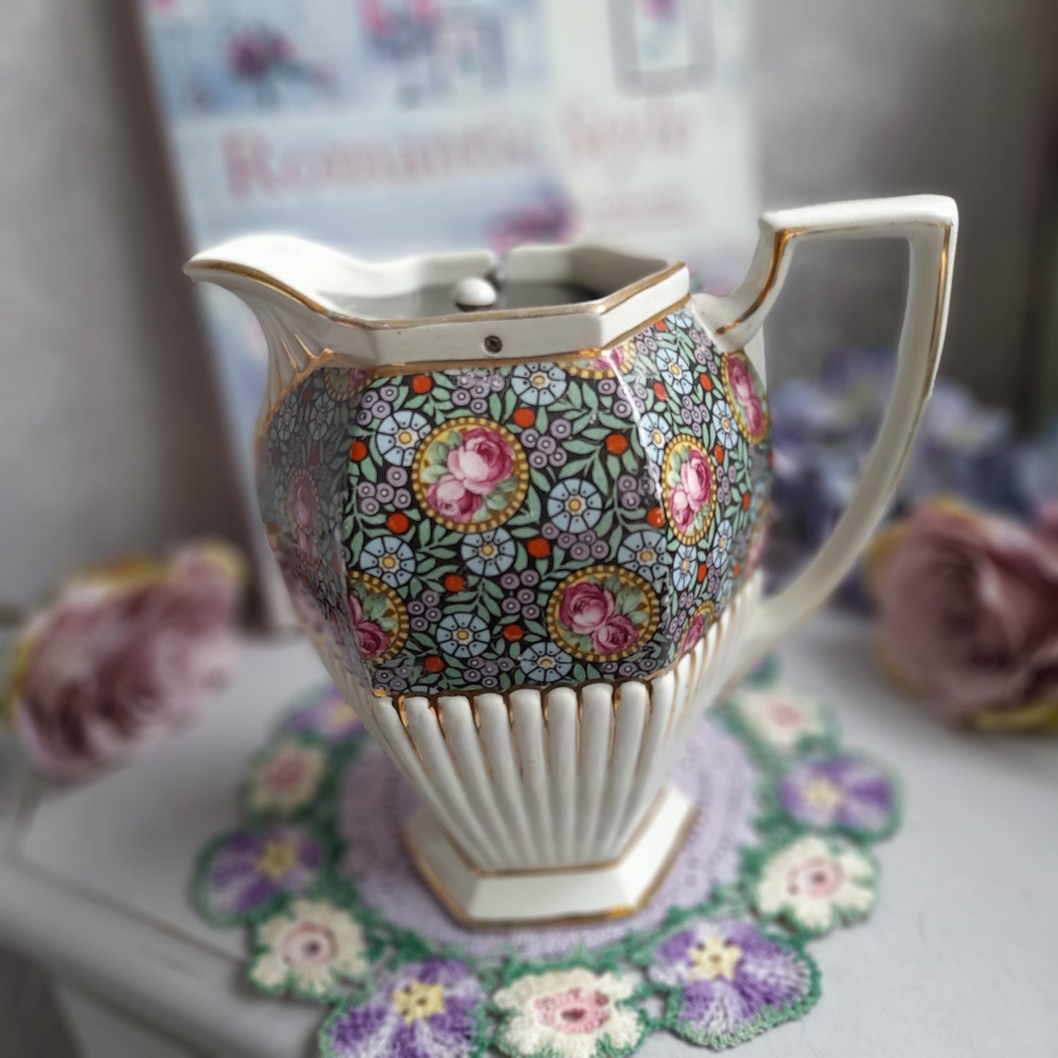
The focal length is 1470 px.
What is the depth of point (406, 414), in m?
0.350
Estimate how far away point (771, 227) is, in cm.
36.9
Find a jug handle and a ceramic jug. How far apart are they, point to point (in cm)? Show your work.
Jug handle: pixel (907, 385), depth ≈ 38.8 cm
Ceramic jug: pixel (546, 523), depth ≈ 34.6 cm
Difference in the image plane ≈ 10.3 cm
Depth difference = 38.8 - 34.6 = 4.2 cm
Total distance = √(difference in the image plane² + depth difference²) = √(10.3² + 4.2²) = 11.1 cm
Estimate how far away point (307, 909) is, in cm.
43.5
